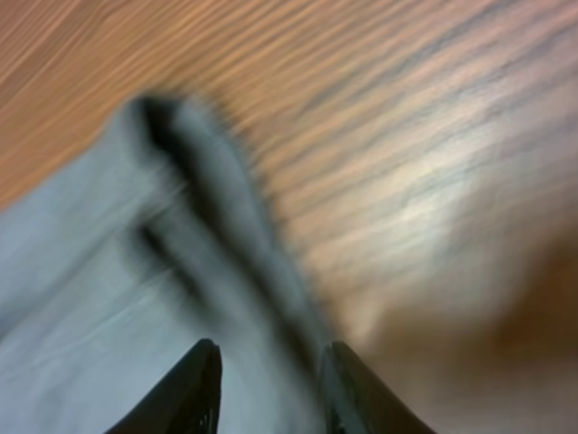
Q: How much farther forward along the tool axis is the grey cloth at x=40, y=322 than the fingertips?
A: Estimated 9.3 cm.
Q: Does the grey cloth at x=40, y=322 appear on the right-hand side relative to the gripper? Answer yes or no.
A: no
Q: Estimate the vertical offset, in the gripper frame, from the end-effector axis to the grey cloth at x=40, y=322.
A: It's 6.7 cm down.
